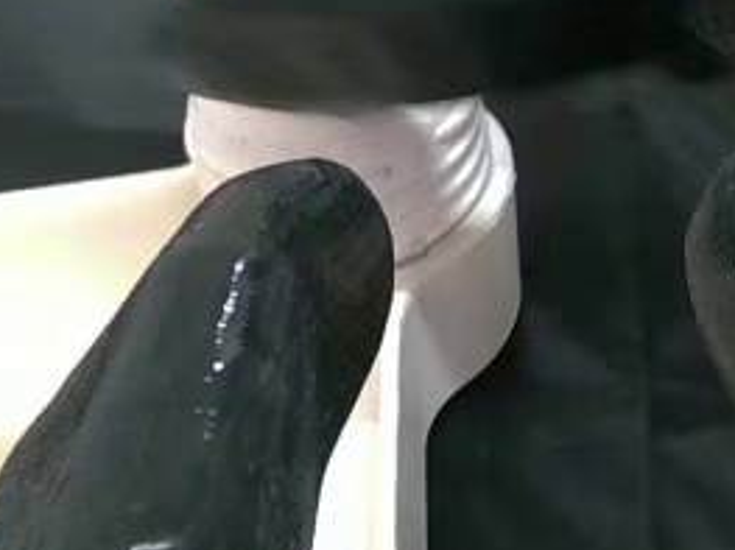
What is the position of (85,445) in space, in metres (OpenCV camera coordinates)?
(-0.015, 0.009, 0.065)

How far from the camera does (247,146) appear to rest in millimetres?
172

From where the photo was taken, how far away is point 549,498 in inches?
7.01

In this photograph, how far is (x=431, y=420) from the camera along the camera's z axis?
189mm

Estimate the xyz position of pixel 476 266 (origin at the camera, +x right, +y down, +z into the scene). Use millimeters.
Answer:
(18, -1, 184)

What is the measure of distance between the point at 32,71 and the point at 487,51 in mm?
190

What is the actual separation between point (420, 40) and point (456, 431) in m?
0.079

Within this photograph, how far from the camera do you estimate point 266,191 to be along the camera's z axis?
9.0 centimetres

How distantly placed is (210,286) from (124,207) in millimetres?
128

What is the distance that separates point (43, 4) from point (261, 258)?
10.40 inches

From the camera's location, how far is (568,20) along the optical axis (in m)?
0.131

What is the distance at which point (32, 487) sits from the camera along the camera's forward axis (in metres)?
0.065

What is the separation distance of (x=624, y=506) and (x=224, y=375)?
0.393 feet

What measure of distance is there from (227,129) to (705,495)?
0.090 m

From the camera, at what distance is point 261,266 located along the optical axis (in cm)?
7.7

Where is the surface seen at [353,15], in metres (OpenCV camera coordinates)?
(-0.002, -0.031, 0.135)

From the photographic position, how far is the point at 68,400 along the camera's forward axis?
7.0 centimetres

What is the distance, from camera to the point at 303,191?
0.297 feet
